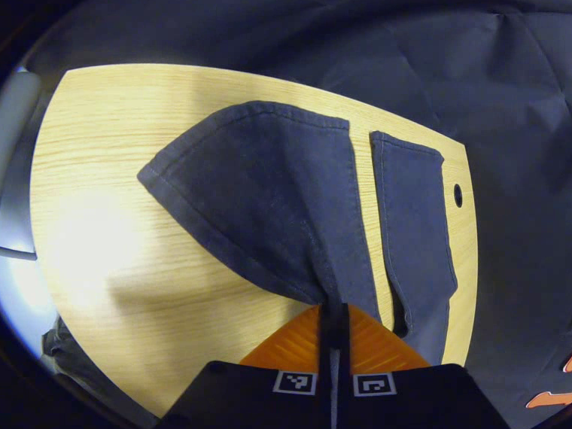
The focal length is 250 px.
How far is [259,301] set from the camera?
193 mm

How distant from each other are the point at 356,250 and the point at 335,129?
157mm

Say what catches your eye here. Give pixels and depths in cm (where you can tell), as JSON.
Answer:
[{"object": "wooden table", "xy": [103, 232]}, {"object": "jeans", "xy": [277, 195], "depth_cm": 19.9}]

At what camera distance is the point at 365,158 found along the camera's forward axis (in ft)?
0.943

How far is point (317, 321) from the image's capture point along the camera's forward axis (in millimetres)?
122

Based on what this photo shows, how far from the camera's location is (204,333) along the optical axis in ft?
0.549

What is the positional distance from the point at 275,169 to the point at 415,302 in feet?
1.000

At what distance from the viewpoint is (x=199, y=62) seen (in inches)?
19.79

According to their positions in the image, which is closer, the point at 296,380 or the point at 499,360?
the point at 296,380

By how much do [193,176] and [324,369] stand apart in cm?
15.8

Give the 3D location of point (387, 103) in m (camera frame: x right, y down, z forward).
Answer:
(0.310, -0.411, 0.651)

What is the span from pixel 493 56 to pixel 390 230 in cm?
62.6

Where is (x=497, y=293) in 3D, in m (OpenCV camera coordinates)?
(0.586, 0.273, 0.458)

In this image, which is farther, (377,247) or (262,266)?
(377,247)

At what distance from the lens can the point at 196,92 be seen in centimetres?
17.7

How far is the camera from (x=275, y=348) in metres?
0.097

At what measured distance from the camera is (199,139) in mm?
170

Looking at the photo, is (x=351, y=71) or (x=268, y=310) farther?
(x=351, y=71)
